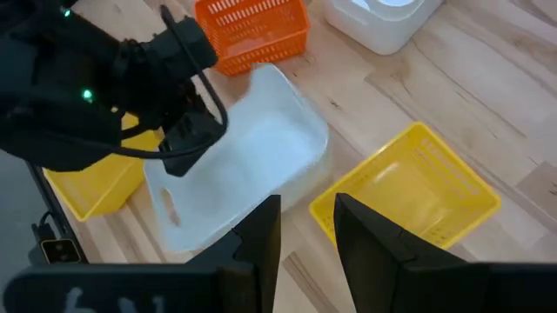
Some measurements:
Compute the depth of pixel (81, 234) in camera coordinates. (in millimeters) 438 mm
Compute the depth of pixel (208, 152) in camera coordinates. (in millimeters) 413 mm
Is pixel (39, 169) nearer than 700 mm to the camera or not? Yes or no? Yes
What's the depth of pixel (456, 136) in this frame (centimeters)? 34.1 cm
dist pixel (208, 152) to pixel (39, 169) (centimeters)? 32.2 cm
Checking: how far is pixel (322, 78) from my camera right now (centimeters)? 40.2 cm
